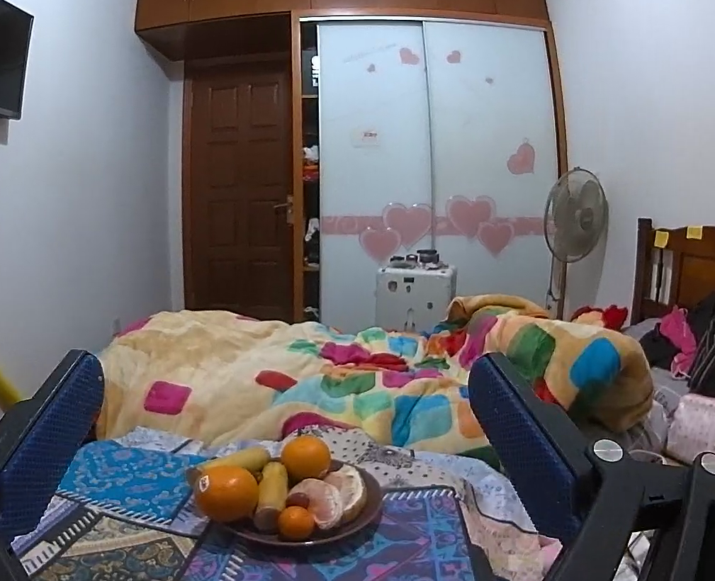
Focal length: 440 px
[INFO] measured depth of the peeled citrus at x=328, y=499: 0.43 m
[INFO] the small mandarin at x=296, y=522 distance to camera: 0.40 m
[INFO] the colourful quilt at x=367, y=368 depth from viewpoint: 1.09 m
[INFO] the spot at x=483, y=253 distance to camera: 2.36 m
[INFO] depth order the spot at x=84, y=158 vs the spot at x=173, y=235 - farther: the spot at x=173, y=235
